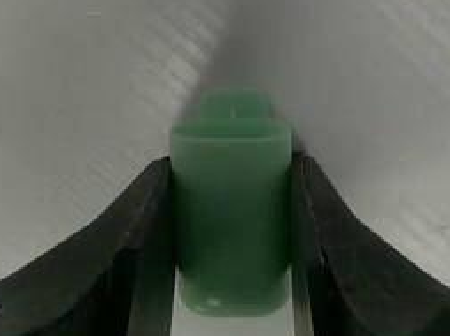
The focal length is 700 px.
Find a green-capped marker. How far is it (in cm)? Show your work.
Location: (231, 156)
Edges: (231, 91), (231, 313)
Apparent size = 313 − 91 = 222 px
Physical size ≈ 4.5 cm
Distance = focal length × physical size ÷ apparent size = 700 × 4.5 ÷ 222 = 14.2 cm
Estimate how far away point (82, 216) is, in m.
0.169
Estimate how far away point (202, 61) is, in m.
0.148
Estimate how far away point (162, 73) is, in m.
0.151
